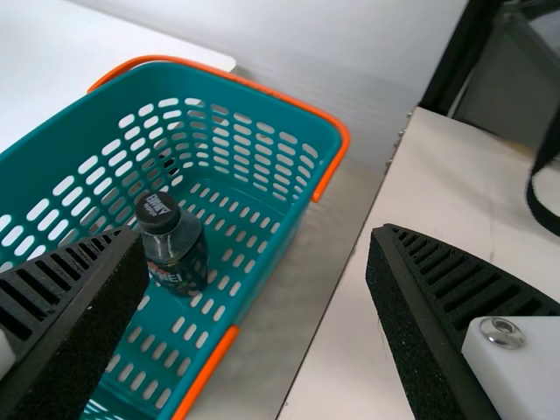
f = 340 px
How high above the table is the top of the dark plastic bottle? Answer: 2.8 cm
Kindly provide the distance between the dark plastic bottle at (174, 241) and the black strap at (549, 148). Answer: 33.4 cm
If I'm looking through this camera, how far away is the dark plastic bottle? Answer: 33.9 cm
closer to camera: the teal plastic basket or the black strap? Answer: the black strap
